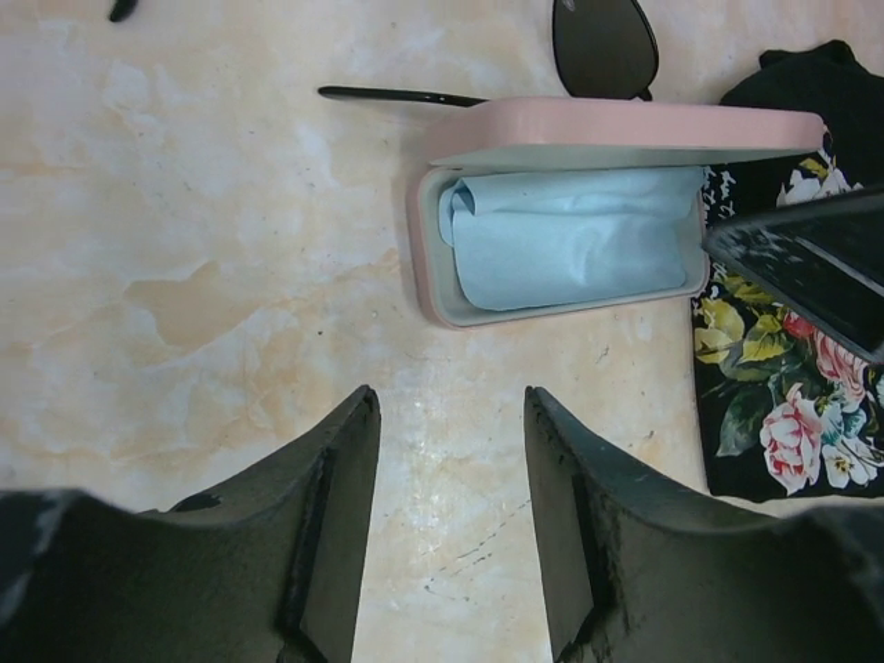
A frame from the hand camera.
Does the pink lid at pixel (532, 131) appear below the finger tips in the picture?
no
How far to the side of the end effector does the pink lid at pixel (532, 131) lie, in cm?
right 2.3
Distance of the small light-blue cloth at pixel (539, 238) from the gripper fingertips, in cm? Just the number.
12.6
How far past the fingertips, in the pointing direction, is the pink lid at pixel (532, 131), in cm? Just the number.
6.9
